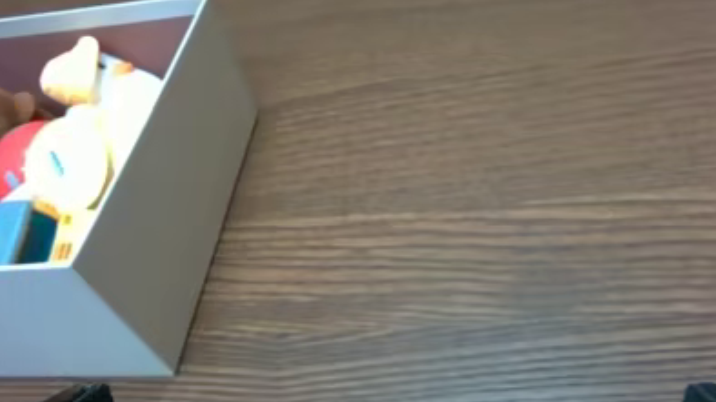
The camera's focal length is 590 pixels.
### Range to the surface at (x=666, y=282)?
About 26.4 centimeters.

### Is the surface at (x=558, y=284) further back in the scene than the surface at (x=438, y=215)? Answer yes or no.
no

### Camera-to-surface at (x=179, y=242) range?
The camera is 29.6 centimeters from the surface at (x=179, y=242).

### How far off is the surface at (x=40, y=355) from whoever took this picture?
It's roughly 28.0 centimeters from the lens.

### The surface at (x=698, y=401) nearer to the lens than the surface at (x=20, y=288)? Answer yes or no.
yes

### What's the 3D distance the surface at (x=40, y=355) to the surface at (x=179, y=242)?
Straight line: 8.0 centimeters.

